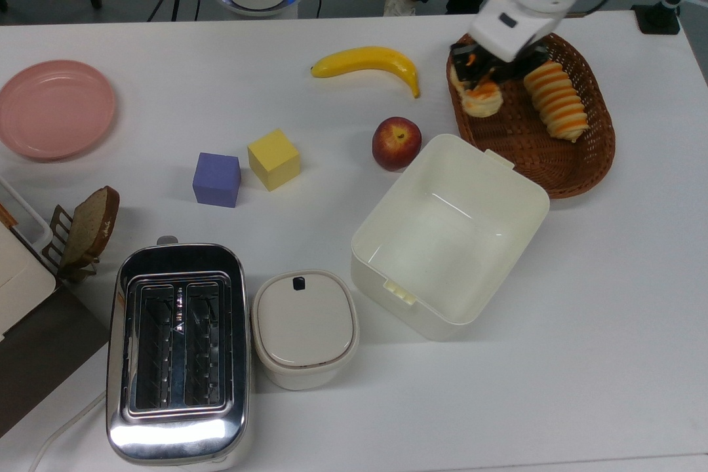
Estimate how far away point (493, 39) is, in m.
0.674
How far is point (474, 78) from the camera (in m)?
0.840
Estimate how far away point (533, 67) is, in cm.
81.8
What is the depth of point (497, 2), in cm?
67.6
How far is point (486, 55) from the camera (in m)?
0.789
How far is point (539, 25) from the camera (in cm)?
66.7
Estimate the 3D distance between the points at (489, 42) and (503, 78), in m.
0.179
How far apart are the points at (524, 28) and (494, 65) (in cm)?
12.9
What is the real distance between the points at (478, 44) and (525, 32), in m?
0.120
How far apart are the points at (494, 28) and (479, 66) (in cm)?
15.3
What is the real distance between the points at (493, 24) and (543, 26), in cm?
5.6
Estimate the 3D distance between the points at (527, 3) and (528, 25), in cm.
2.4
